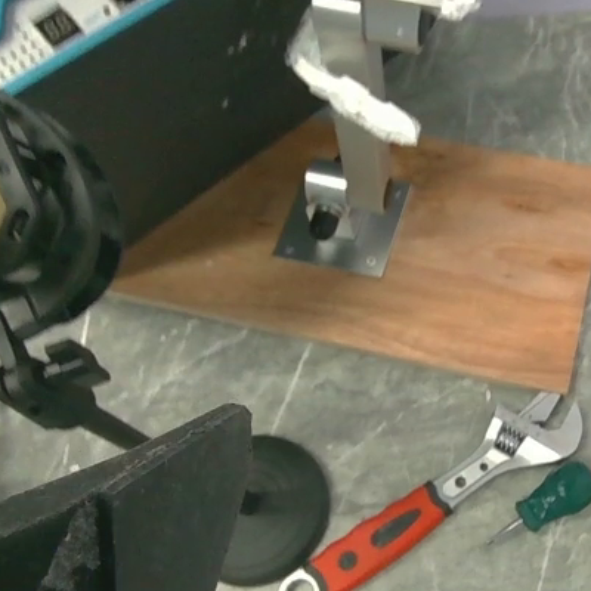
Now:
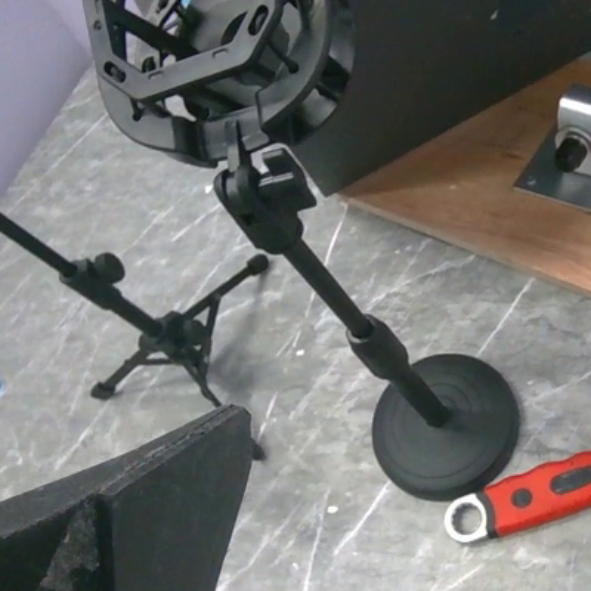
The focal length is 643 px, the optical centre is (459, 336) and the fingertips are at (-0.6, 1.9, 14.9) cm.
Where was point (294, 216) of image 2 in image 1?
[86, 393]
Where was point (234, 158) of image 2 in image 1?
[6, 353]
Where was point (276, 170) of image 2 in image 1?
[63, 359]
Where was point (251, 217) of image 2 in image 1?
[40, 408]
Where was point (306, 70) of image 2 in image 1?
[80, 258]
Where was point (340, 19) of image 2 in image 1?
[103, 198]
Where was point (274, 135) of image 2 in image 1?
[50, 321]
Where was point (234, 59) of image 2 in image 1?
out of view
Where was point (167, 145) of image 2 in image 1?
out of view
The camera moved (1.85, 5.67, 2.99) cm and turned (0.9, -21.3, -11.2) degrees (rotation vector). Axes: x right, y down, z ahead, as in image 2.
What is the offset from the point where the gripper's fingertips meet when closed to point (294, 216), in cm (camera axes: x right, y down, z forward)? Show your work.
Same point in image 1: (86, 393)
Lens distortion: small
Without the rotation = (86, 393) rotated by (-0.9, 21.3, 11.2) degrees = (354, 353)
Parallax in y = 353 - 216 = 137 px
Pixels from centre = 353 - 336 = 17 px
Depth = (focal length * move down - pixels from centre * move ahead) / parallax = (643 * 5.67 - 17 * 2.99) / 137 = (3645.81 - 50.83) / 137 = 3594.98 / 137 = 26.2 cm
Right of the camera = (x - centre x) * depth / focal length = (294 - 459) * 26.2 / 643 = -6.7 cm
Down from the camera = (y - centre y) * depth / focal length = (216 - 336) * 26.2 / 643 = -4.9 cm
Offset = (right, down, depth) - fingertips = (-6.7, -4.9, 26.2) - (-0.6, 1.9, 14.9) = (-6.1, -6.8, 11.3) cm
Between the fingers? no
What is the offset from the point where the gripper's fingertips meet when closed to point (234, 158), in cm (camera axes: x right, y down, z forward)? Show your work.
Same point in image 1: (6, 353)
Lens distortion: small
Without the rotation = (6, 353) rotated by (-0.9, 21.3, 11.2) degrees = (303, 306)
Parallax in y = 306 - 158 = 148 px
Pixels from centre = 306 - 336 = -30 px
Depth = (focal length * move down - pixels from centre * move ahead) / parallax = (643 * 5.67 - (-30) * 2.99) / 148 = (3645.81 - (-89.7)) / 148 = 3735.51 / 148 = 25.2 cm
Right of the camera = (x - centre x) * depth / focal length = (234 - 459) * 25.2 / 643 = -8.8 cm
Down from the camera = (y - centre y) * depth / focal length = (158 - 336) * 25.2 / 643 = -7.0 cm
Offset = (right, down, depth) - fingertips = (-8.8, -7.0, 25.2) - (-0.6, 1.9, 14.9) = (-8.2, -8.9, 10.3) cm
Between the fingers? no
